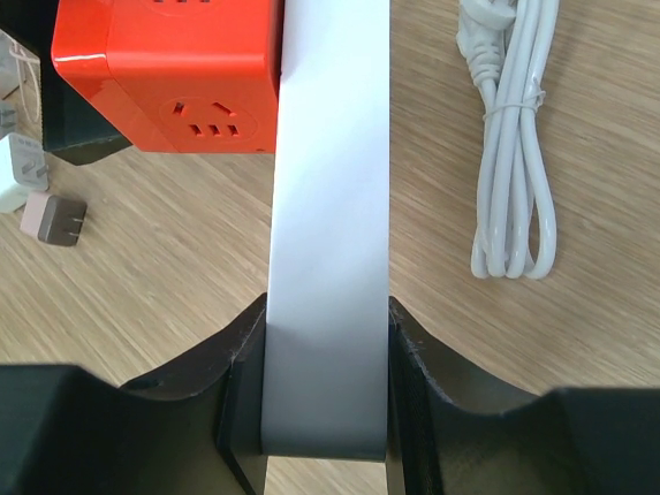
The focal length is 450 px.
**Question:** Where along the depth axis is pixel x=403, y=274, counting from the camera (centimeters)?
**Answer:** Approx. 26.9 cm.

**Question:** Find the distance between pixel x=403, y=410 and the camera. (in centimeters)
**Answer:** Approx. 10.3 cm.

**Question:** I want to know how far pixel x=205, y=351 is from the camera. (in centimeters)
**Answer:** Approx. 9.5 cm.

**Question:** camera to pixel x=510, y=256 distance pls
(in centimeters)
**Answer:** Approx. 22.7 cm.

